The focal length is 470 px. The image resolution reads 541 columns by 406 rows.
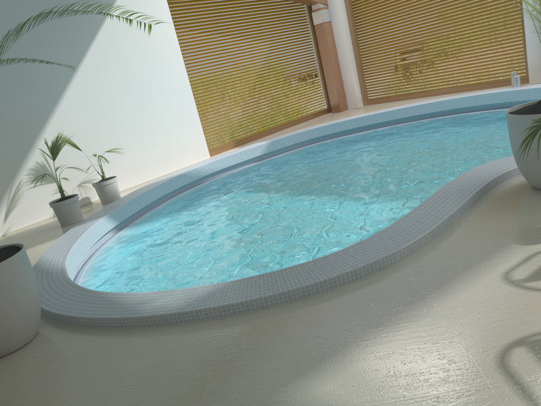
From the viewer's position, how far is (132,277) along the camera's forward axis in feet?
15.8

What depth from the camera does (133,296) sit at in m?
3.47

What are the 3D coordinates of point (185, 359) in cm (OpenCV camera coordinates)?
(-48, 88, 263)

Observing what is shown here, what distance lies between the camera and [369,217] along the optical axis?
486cm

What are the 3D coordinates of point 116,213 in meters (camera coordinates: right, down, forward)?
(-2.18, 0.15, 6.64)

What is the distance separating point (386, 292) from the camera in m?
2.81

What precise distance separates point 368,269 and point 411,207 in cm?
199

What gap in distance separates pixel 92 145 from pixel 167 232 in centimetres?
284

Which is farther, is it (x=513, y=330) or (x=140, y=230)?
(x=140, y=230)

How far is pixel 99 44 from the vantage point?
26.2 ft

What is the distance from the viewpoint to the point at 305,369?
2.29 metres

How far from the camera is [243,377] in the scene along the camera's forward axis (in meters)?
2.34

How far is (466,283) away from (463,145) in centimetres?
458

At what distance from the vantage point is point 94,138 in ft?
26.2

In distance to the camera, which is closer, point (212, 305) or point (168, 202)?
point (212, 305)

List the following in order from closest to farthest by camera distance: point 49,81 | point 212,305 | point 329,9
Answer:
point 212,305 < point 49,81 < point 329,9

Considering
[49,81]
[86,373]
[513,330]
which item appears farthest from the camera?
[49,81]

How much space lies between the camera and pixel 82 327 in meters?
3.36

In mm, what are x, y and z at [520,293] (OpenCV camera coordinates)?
(1318, 475, 2473)

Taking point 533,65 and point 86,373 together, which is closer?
point 86,373

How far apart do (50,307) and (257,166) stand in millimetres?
5725

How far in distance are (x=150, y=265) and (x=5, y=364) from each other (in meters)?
2.04

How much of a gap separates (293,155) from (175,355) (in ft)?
22.5
